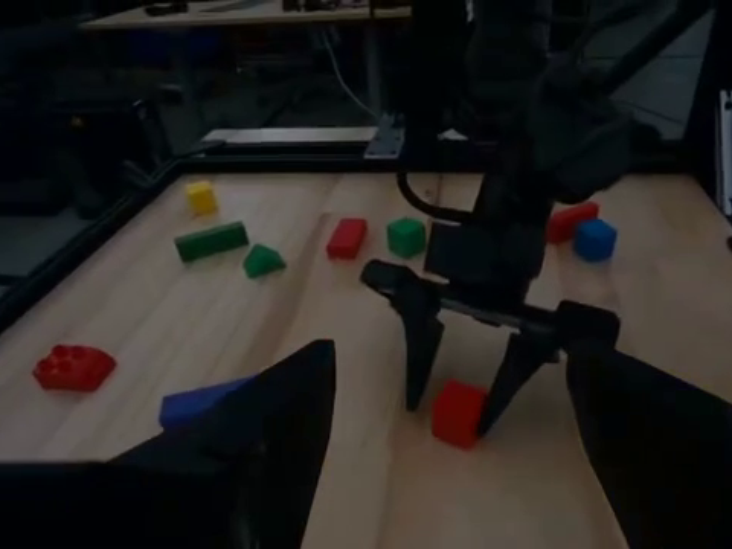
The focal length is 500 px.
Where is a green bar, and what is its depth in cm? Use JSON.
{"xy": [226, 237], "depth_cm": 55.2}
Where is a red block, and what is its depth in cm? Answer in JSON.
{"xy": [77, 366], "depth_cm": 39.5}
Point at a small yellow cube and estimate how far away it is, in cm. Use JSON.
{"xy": [202, 199], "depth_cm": 63.1}
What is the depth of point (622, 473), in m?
0.085
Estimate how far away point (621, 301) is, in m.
0.454
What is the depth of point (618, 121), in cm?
28.6
